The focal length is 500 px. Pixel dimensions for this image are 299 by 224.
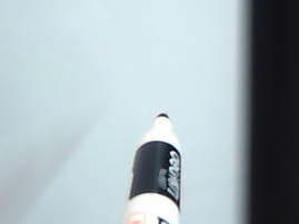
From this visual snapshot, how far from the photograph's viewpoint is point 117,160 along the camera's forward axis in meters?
0.244

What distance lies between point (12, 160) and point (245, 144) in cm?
11.2

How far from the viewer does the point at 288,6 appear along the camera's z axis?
212 millimetres

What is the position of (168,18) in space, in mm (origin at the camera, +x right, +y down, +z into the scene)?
(8, -40, 215)

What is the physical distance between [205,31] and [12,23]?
0.081 meters

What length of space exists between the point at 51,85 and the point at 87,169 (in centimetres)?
4.7

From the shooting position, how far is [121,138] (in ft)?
0.782

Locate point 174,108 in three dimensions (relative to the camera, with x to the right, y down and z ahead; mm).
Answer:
(12, -2, 238)

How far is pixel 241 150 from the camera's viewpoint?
0.841 feet

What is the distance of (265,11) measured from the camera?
21.6cm

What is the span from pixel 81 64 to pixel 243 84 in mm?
77

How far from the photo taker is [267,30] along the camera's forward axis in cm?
22.0

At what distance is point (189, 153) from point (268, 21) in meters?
0.076

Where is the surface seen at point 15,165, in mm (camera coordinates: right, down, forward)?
(-60, 24, 231)

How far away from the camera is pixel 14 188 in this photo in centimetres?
23.6

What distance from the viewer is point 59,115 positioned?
0.225 metres

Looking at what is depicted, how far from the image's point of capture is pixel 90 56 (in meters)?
0.215

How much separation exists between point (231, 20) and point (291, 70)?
36 millimetres
